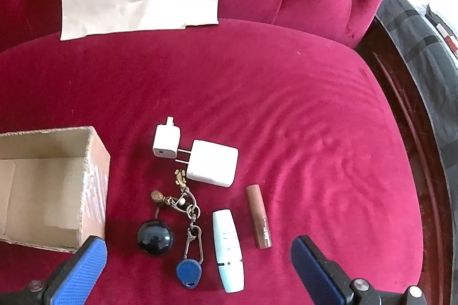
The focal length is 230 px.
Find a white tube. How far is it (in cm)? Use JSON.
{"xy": [229, 249], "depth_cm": 21.5}
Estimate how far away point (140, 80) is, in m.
0.29
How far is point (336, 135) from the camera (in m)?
0.30
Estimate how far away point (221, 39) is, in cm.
34.0
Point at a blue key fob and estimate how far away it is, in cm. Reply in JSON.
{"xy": [190, 274], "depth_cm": 21.6}
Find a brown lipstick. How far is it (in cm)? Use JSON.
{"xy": [259, 215], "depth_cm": 23.9}
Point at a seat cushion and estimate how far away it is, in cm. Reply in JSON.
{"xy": [314, 102], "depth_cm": 31.5}
